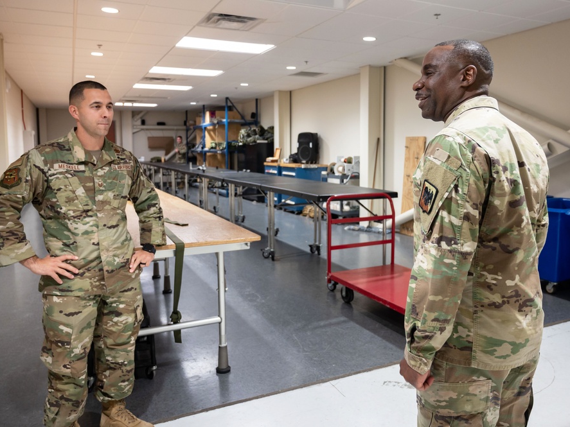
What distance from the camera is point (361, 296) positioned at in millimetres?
4225

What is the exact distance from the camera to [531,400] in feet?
4.64

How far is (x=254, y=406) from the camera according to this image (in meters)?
2.37

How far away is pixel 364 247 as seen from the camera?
623 centimetres

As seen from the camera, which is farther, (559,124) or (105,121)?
(559,124)

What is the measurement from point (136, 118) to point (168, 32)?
12.3 meters

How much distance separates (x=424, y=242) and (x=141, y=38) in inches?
209

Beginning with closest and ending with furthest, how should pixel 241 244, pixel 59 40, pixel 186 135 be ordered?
pixel 241 244 < pixel 59 40 < pixel 186 135

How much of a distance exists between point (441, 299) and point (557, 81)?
492 cm

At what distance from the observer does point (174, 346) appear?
3.13 m

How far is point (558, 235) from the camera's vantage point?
4.14 meters

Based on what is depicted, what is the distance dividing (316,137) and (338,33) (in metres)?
4.28

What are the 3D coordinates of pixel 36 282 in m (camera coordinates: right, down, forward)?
(-2.57, 0.71, 4.68)

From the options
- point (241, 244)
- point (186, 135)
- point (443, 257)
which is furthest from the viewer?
point (186, 135)

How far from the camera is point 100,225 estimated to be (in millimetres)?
1935

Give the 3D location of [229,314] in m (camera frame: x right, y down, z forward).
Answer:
(-0.46, 0.83, 3.77)

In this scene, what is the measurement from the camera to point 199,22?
4851 millimetres

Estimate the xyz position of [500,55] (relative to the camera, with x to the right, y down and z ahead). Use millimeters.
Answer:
(2637, -1932, 5628)

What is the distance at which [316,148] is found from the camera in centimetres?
963

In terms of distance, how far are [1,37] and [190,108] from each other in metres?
10.1

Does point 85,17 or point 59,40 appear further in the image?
point 59,40

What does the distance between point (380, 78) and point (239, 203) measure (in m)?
3.24

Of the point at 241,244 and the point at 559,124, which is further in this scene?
the point at 559,124
